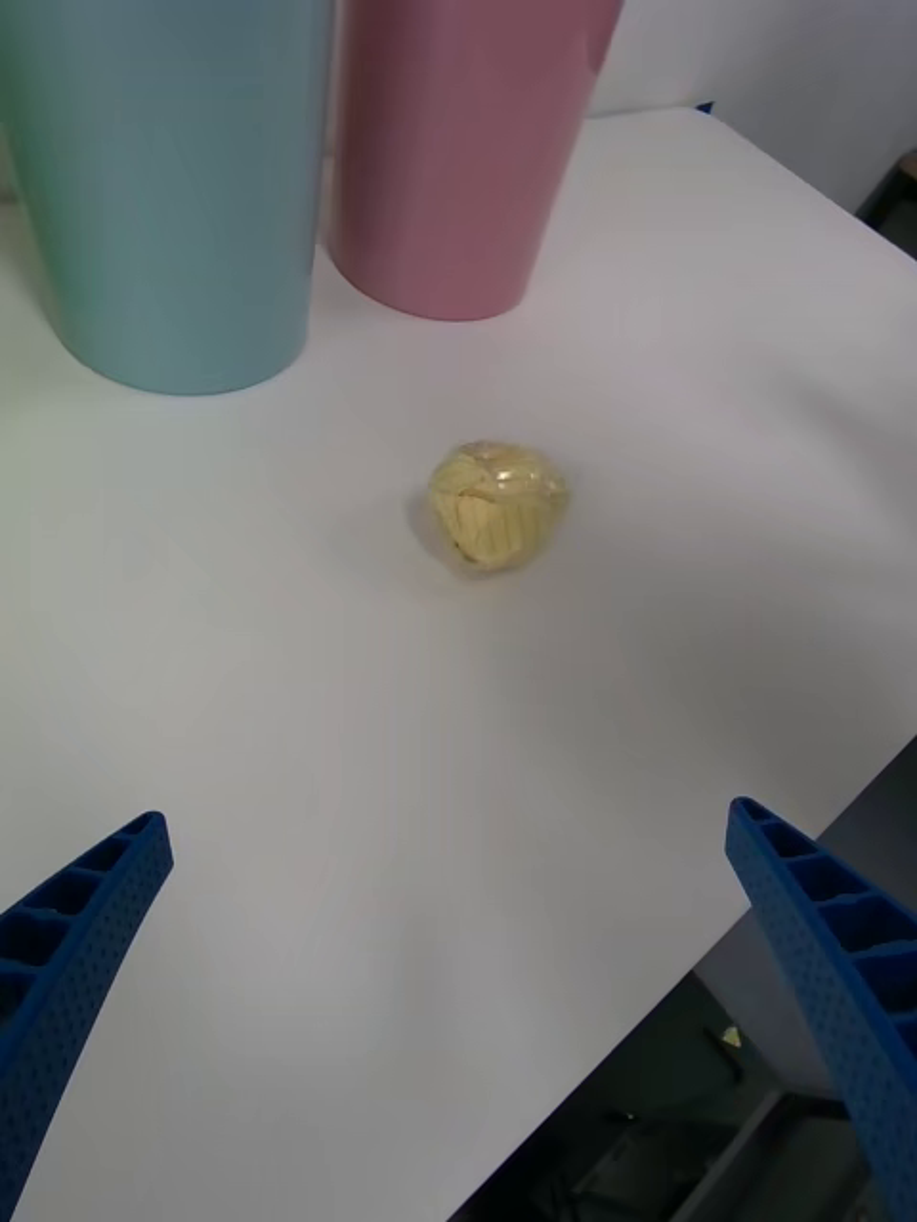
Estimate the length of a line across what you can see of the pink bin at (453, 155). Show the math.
Actual size ~ 14.0 cm
Edge pixels: (338, 148), (567, 162)
Size in the image = sqrt((567 - 338)**2 + (162 - 148)**2) = 229 px
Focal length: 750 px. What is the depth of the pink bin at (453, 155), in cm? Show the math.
Distance = focal length * actual size / size in the image = 750 * 14.0 / 229 = 45.9 cm
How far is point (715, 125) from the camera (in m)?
0.817
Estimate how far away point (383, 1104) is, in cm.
26.1
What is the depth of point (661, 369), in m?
0.542
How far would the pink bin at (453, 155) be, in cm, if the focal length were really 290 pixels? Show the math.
Distance = focal length * actual size / size in the image = 290 * 14.0 / 229 = 17.7 cm
